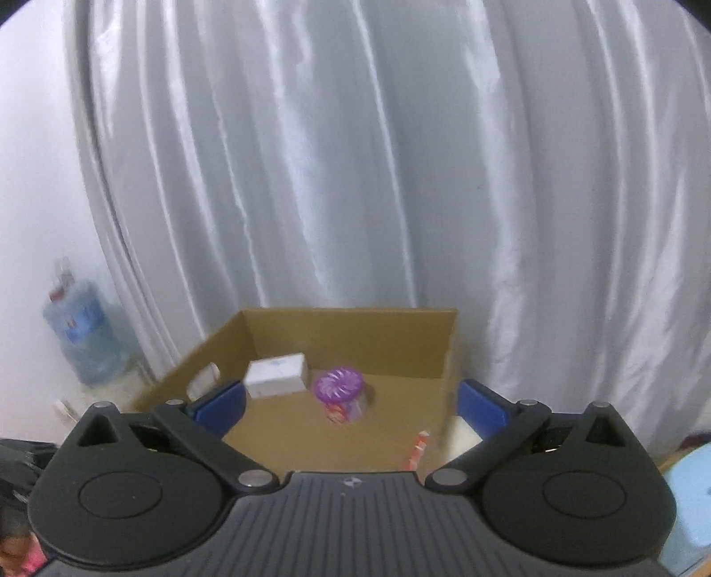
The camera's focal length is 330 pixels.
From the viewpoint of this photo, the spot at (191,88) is 52.3cm away.
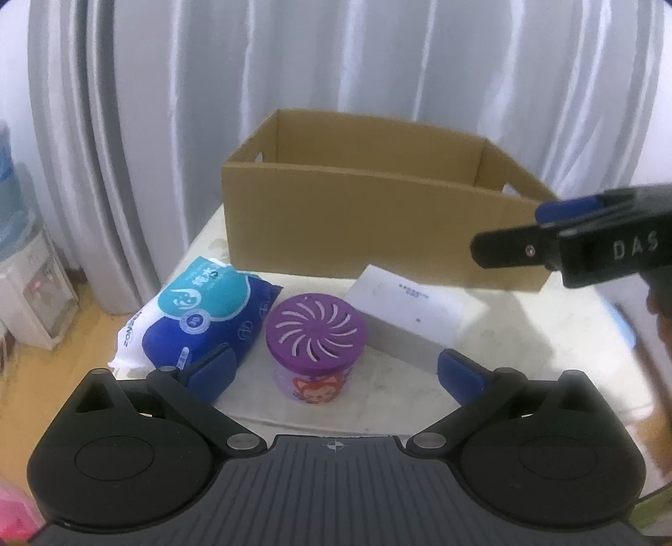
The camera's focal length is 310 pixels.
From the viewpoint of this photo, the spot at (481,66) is 47.2cm away.
